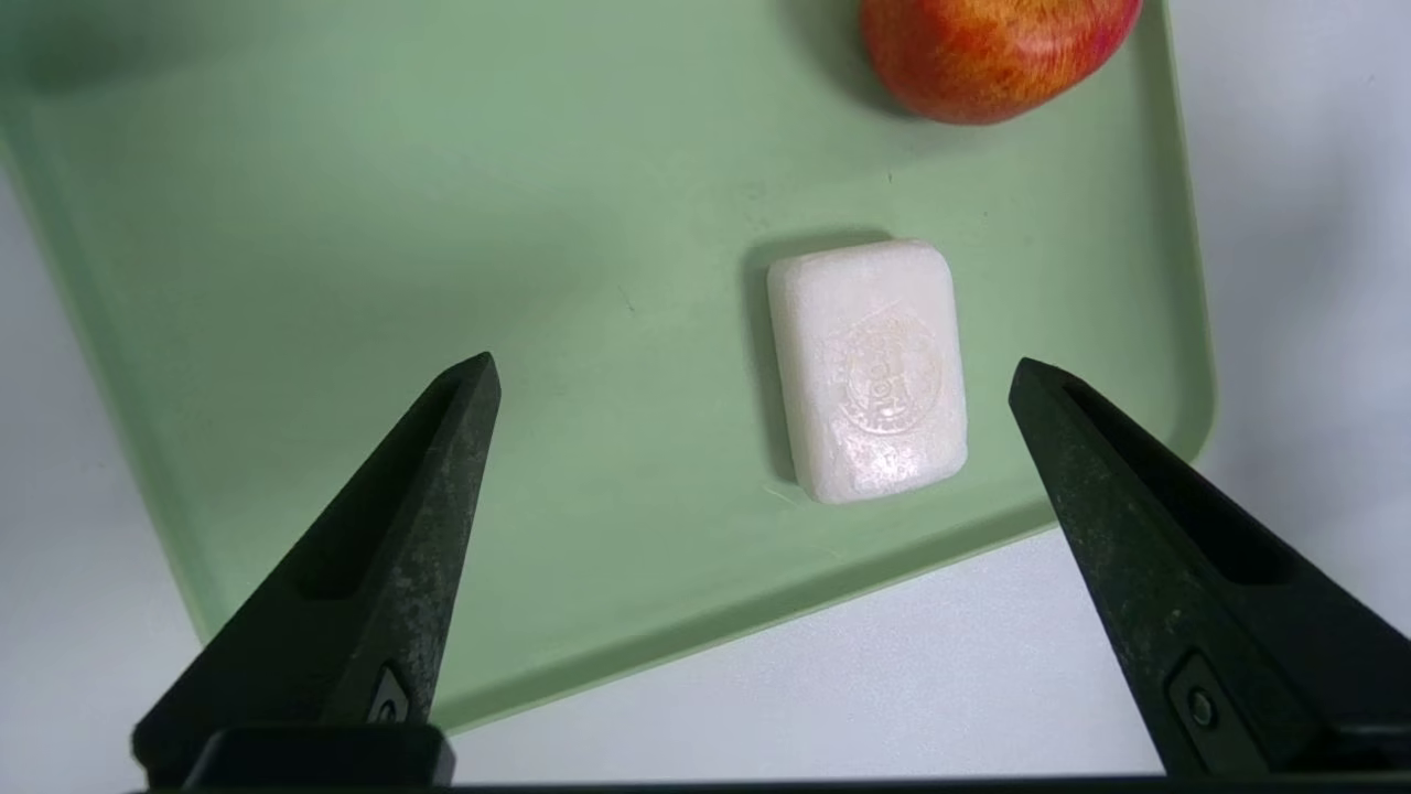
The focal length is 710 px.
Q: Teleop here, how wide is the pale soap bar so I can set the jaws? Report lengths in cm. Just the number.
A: 6.2
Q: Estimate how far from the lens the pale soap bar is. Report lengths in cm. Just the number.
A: 23.5
